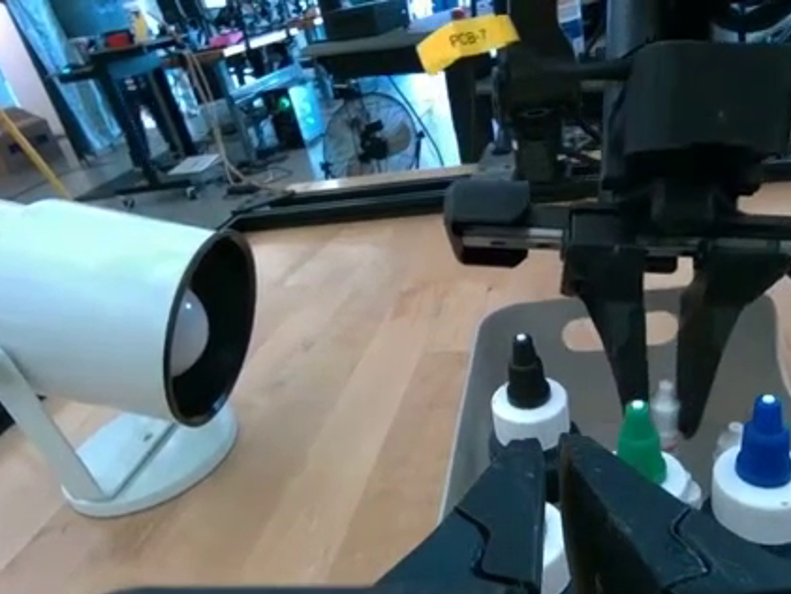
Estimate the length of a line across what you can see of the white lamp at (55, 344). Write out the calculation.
Real size ~ 12.8 cm
Opposite edges: (40, 450), (77, 203)
Size in pixels = sqrt((77 - 40)**2 + (450 - 203)**2) = 250 px
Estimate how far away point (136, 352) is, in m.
0.281
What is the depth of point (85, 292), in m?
0.280
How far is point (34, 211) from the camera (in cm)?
30.1
